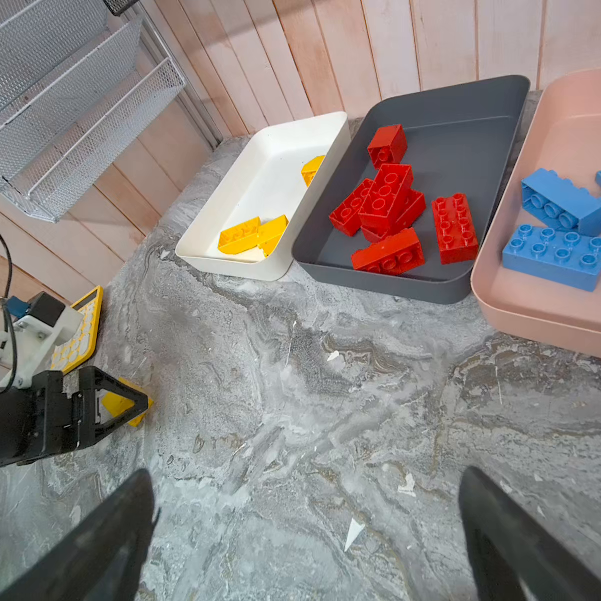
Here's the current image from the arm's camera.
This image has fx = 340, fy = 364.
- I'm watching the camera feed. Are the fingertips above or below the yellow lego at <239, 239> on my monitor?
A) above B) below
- B
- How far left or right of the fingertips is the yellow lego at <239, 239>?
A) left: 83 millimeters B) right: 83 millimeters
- A
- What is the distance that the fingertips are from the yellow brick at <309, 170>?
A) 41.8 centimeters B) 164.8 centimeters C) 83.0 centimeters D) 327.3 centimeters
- A
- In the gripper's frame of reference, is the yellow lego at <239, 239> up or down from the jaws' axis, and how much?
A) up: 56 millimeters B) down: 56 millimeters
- B
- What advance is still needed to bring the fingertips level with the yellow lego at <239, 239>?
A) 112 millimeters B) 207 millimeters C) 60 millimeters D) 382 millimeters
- D
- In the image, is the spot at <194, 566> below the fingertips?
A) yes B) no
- A
